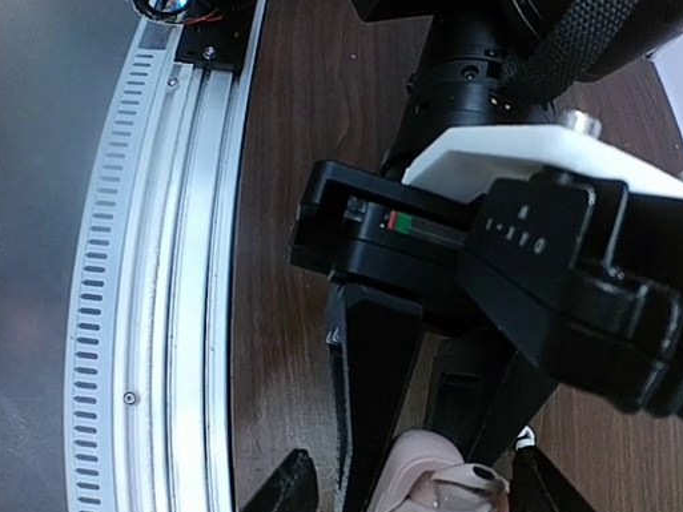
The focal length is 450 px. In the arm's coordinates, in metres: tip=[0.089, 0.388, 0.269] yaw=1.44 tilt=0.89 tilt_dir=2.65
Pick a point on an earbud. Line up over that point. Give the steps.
Earbud: at (466, 495)
Going straight down, the gripper lands at: (395, 467)
Offset right in the image ≈ 0.015 m
Offset up in the image ≈ -0.007 m
Image right, in the arm's axes = (cos(yaw), sin(yaw)) = (cos(1.44), sin(1.44)) = (0.130, 0.991)
Image up, in the arm's axes = (-sin(yaw), cos(yaw)) = (-0.991, 0.130)
Move = offset right × image right + offset up × image up = 0.015 × (0.130, 0.991) + (-0.007) × (-0.991, 0.130) = (0.009, 0.014) m
Target = tip + move = (0.089, 0.388) + (0.009, 0.014) = (0.098, 0.402) m
Distance to move = √(0.009² + 0.014²) = 0.017 m
Lined up before moving (within 0.02 m)? 0.017 < 0.02, so yes
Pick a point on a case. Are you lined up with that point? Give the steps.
Case: at (421, 480)
Going straight down, the gripper lands at: (395, 467)
Offset right in the image ≈ 0.006 m
Offset up in the image ≈ -0.003 m
Image right, in the arm's axes = (cos(yaw), sin(yaw)) = (cos(1.44), sin(1.44)) = (0.130, 0.991)
Image up, in the arm's axes = (-sin(yaw), cos(yaw)) = (-0.991, 0.130)
Move = offset right × image right + offset up × image up = 0.006 × (0.130, 0.991) + (-0.003) × (-0.991, 0.130) = (0.004, 0.006) m
Target = tip + move = (0.089, 0.388) + (0.004, 0.006) = (0.093, 0.394) m
Distance to move = √(0.004² + 0.006²) = 0.007 m
Lined up (within 0.02 m)? 0.007 < 0.02, so yes
